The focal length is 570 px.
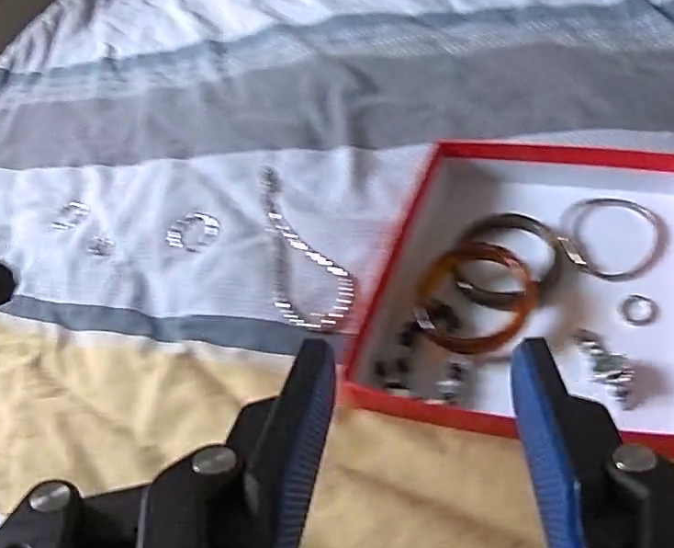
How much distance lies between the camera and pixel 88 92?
0.74m

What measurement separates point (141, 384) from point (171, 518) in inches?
13.13

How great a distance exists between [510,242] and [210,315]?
0.723 feet

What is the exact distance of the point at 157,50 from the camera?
774 millimetres

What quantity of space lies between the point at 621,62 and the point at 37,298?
0.60m

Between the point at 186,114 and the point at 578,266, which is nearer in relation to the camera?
the point at 578,266

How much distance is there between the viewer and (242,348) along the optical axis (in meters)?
0.38

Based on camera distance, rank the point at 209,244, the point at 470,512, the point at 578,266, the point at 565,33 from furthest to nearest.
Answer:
the point at 565,33 > the point at 209,244 > the point at 578,266 > the point at 470,512

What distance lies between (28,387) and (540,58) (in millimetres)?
558

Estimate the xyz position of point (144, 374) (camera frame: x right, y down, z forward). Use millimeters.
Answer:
(-140, 74, 389)

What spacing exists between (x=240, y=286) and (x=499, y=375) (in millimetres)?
198

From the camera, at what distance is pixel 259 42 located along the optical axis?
67.5 cm

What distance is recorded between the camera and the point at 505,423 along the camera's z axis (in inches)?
10.89

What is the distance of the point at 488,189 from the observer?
41.0 cm

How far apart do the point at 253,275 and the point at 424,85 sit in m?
0.25

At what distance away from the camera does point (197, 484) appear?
0.08 meters

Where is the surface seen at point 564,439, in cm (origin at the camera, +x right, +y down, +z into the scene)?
(3.7, 2.9, 8.7)

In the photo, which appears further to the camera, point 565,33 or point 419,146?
point 565,33

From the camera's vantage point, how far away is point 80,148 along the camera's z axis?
0.64m

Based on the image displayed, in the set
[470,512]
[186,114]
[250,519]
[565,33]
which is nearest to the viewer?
[250,519]

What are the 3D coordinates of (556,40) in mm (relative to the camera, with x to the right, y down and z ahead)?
(223, -239, 515)

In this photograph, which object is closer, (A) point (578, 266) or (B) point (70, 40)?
(A) point (578, 266)

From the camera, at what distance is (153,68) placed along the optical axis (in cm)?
73.1
